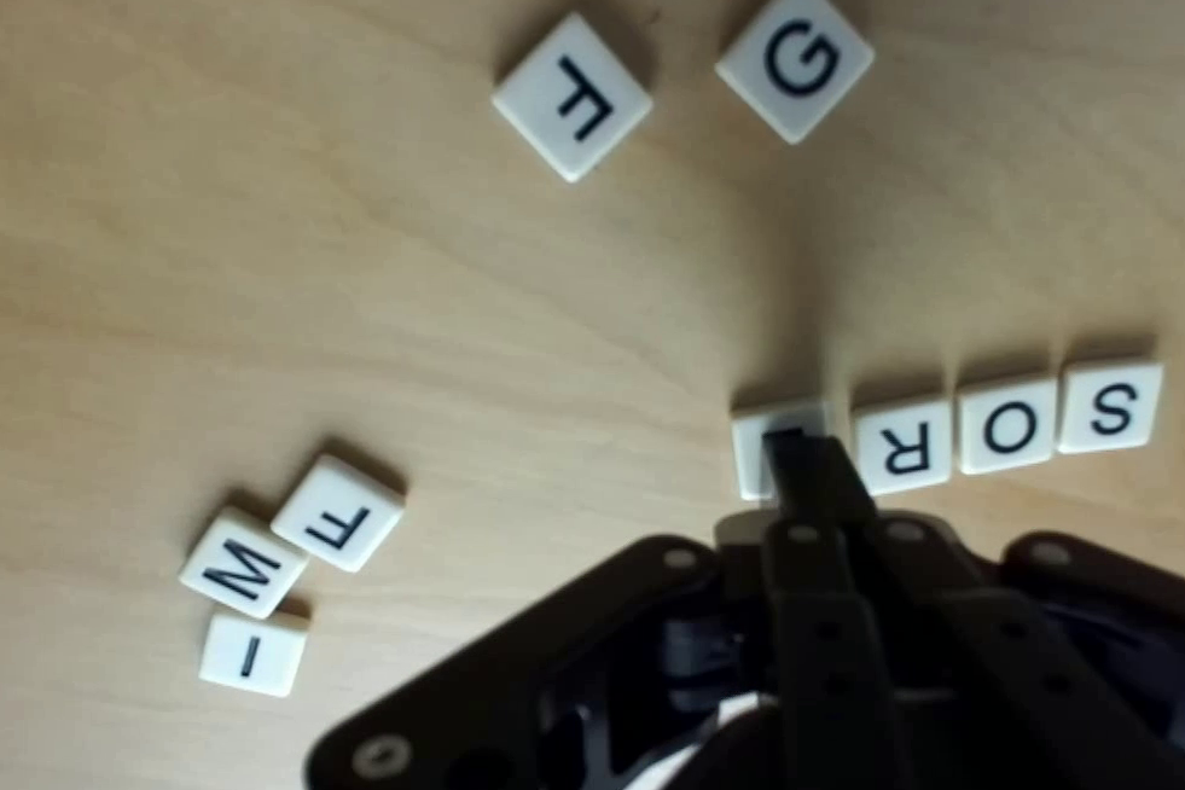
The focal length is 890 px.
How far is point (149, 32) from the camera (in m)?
0.133
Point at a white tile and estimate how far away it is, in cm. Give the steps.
Pixel: (795, 63)
Opposite edges: (750, 106), (839, 14)
Apparent size = sqrt((839 - 750)^2 + (106 - 14)^2) = 128 px
Physical size: about 1.9 cm
Depth = focal length * physical size / apparent size = 890 * 1.9 / 128 = 13.2 cm
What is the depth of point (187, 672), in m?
0.185
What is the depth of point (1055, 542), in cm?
12.2
